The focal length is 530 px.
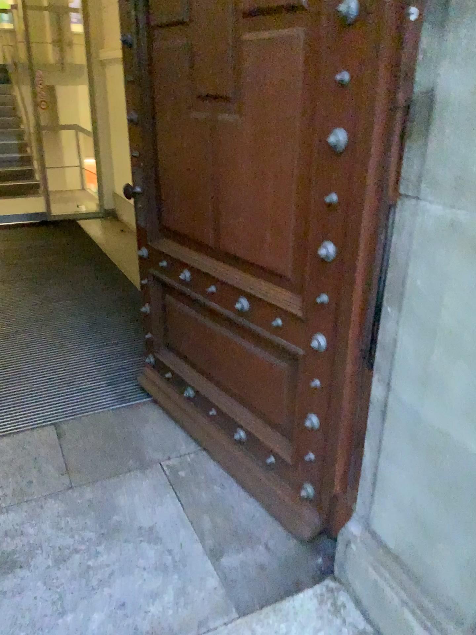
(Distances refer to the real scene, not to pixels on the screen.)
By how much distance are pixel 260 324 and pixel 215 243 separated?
384 millimetres

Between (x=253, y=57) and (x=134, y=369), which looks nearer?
(x=253, y=57)

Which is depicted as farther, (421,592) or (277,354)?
(277,354)

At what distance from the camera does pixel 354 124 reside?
1367mm

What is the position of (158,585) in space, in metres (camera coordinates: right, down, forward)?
(-0.26, 0.90, 1.72)

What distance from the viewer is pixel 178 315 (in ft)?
8.05

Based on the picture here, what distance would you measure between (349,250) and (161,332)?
1.40 m

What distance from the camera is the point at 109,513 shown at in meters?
2.00

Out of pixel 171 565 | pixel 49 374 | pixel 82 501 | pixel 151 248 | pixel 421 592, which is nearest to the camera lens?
pixel 421 592

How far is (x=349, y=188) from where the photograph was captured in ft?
4.65

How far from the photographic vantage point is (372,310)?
4.90 feet

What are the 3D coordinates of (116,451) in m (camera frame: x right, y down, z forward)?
(-0.54, 0.63, 2.36)

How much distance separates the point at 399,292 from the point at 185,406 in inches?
56.2

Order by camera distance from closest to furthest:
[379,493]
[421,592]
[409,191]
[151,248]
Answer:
[409,191]
[421,592]
[379,493]
[151,248]

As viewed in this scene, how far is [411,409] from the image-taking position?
1.36 metres

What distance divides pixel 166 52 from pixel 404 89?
3.65 ft

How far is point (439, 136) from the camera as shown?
1143mm

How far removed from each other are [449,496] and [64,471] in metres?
1.57

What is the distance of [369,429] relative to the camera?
1556mm

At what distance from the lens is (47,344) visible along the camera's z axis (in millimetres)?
3322

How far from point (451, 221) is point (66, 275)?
3898 mm

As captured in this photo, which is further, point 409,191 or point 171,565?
point 171,565

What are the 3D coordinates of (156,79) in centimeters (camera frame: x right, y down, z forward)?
(-33, -93, 212)
